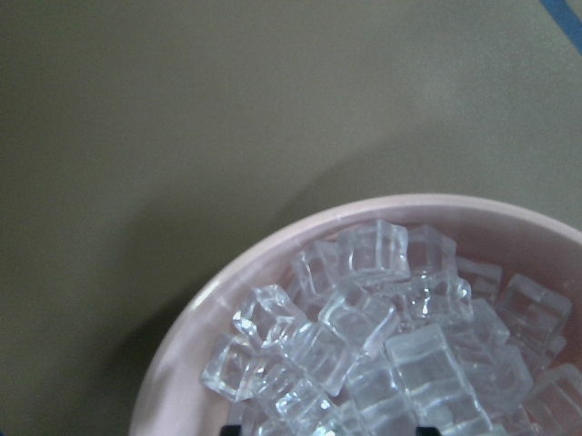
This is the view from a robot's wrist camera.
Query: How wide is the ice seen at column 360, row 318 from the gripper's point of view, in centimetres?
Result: 2.8
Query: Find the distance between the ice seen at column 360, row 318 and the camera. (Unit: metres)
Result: 0.171
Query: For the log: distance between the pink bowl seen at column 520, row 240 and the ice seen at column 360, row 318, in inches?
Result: 2.6
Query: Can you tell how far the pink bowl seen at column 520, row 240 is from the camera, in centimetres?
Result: 15.2
